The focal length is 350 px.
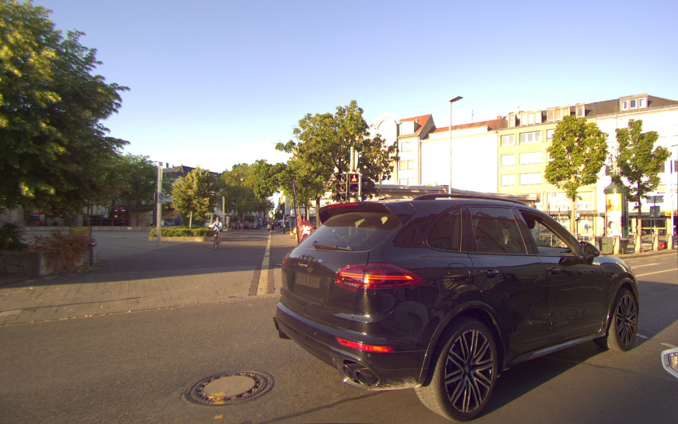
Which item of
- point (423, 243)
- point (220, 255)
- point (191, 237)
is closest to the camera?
point (423, 243)

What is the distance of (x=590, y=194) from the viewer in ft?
166

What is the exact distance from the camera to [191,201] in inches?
1258

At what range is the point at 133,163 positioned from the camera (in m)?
56.8

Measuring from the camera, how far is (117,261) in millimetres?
13094

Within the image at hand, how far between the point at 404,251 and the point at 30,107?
420 inches

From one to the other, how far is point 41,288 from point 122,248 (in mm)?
13103

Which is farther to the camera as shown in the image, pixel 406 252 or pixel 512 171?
pixel 512 171

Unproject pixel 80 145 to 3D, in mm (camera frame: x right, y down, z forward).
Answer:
(-7607, -1926, 10134)

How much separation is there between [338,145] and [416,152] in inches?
1952

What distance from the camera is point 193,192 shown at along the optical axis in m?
30.1

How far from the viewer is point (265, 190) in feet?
89.6

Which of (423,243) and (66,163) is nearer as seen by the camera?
(423,243)

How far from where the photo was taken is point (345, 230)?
233 centimetres

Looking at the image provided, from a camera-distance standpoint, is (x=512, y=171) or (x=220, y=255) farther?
(x=512, y=171)

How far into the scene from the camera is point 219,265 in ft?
40.3

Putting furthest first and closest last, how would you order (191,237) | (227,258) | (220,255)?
(191,237) > (220,255) > (227,258)

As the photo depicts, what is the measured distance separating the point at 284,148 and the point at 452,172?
41.9 metres

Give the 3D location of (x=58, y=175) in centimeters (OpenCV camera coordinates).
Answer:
(-766, -101, 941)

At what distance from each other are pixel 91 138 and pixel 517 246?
11.6m

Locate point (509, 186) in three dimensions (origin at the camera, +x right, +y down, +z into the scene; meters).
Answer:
(27.32, -4.36, 56.50)

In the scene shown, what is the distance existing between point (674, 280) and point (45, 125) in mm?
17175

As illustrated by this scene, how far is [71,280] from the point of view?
897 centimetres
